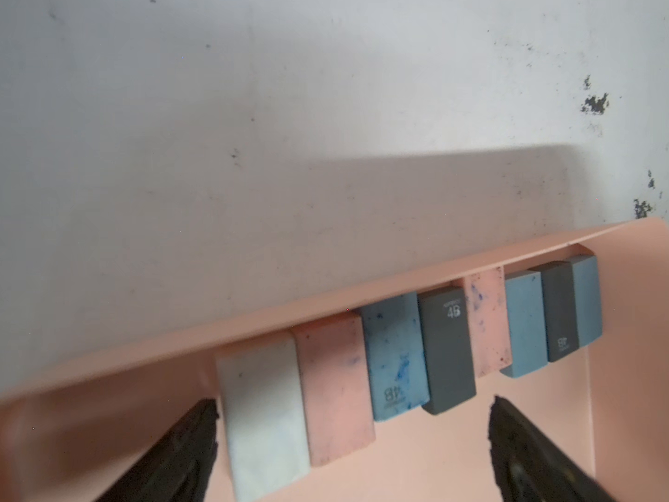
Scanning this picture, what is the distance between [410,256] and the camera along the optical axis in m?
0.134

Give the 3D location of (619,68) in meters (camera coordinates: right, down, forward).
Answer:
(0.184, -0.110, 0.187)

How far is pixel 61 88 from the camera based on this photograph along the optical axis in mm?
89

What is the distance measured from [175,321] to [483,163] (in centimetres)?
14.4

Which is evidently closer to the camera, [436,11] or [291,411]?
[291,411]

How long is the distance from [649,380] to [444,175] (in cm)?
15.5

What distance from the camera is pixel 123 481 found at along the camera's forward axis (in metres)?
0.070

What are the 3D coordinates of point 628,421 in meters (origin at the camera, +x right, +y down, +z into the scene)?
(0.167, 0.091, 0.173)

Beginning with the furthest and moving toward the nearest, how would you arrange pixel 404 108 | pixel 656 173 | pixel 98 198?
pixel 656 173 > pixel 404 108 > pixel 98 198

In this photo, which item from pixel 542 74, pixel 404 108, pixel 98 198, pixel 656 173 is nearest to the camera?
pixel 98 198

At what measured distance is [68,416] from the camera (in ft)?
0.301

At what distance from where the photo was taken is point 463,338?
0.435 ft

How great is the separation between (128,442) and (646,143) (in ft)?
1.056

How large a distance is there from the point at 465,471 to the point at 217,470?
0.114 m

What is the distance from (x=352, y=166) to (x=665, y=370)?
0.622 feet

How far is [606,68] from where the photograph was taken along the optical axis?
0.182 meters

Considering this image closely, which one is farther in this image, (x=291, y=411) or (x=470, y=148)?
(x=470, y=148)

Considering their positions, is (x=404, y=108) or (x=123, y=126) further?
(x=404, y=108)

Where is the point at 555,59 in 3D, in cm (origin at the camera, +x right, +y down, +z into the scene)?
(12.3, -10.0, 16.3)

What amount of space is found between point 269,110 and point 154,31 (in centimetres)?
3.8

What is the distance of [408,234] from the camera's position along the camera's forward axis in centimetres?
13.3

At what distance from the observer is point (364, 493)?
0.427ft

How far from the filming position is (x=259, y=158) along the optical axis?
109 mm
